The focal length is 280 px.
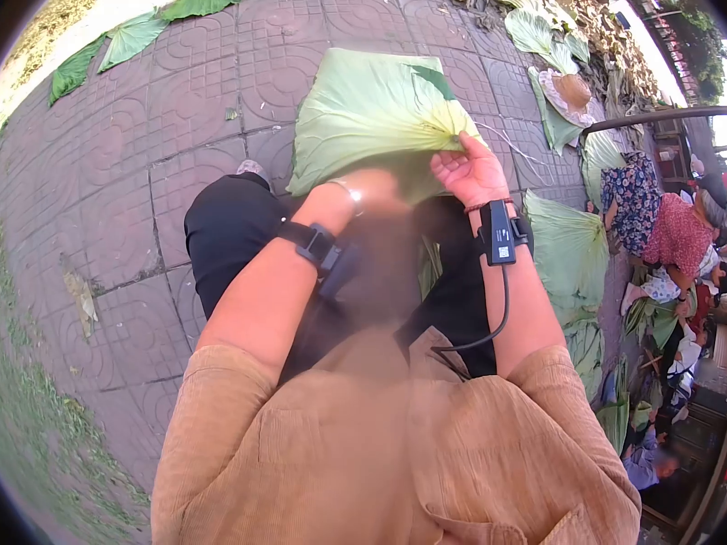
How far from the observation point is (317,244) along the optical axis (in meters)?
0.277

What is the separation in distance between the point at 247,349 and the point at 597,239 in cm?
122.9

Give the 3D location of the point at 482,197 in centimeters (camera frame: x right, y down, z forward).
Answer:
(15.0, -9.6, 32.3)

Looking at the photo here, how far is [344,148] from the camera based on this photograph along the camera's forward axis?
393 mm

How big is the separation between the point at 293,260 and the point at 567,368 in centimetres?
31.8

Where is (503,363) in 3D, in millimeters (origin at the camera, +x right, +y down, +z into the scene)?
(173, 113, 303)

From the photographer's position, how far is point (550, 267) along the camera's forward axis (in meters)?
0.894

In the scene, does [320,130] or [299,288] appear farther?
[320,130]

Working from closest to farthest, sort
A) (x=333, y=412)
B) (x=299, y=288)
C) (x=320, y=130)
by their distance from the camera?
(x=333, y=412) → (x=299, y=288) → (x=320, y=130)

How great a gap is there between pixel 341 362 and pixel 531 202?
953 millimetres

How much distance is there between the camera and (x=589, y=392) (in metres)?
1.227

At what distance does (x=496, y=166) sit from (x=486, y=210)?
8.6cm

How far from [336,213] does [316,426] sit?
0.202 m

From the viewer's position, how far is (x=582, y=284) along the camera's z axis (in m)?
0.919

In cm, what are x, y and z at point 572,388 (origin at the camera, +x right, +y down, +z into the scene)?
(21.1, 11.8, 20.5)

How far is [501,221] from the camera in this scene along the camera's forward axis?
0.895 ft

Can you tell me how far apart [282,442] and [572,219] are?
117.6 cm

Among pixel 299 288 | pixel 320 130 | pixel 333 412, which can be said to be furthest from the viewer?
pixel 320 130

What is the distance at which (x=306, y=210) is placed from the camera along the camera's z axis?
28.6 cm

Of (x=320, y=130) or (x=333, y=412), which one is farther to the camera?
(x=320, y=130)

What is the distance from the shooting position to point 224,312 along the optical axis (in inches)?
9.77

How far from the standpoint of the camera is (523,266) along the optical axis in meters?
0.293
